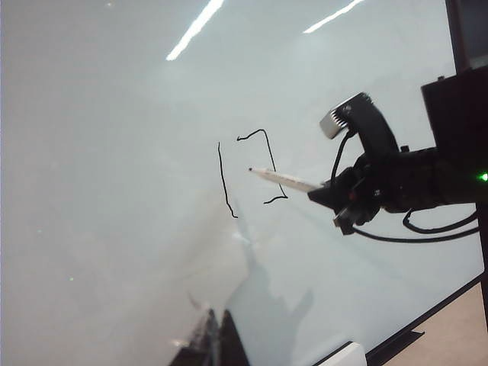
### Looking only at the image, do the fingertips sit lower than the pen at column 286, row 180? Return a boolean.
True.

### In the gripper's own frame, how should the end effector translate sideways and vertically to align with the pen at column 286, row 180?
The in-plane displacement from the gripper axis to the pen at column 286, row 180 amounts to 0.054 meters to the right and 0.143 meters down.

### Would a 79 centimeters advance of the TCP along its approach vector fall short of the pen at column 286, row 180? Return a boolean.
False

